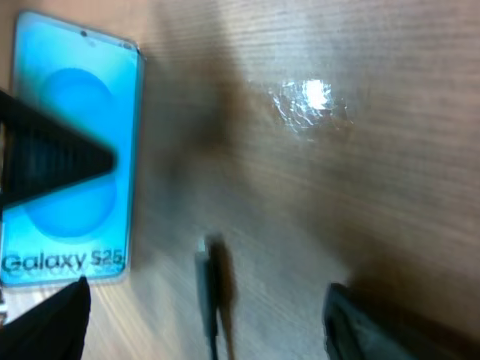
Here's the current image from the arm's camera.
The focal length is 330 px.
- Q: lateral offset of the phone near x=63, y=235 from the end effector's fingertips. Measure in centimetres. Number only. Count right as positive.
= -8
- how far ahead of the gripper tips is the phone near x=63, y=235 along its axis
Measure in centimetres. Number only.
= 7
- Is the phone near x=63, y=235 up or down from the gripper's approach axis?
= down
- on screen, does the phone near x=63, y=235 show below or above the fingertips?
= above
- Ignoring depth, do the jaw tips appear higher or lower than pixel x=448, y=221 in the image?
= lower
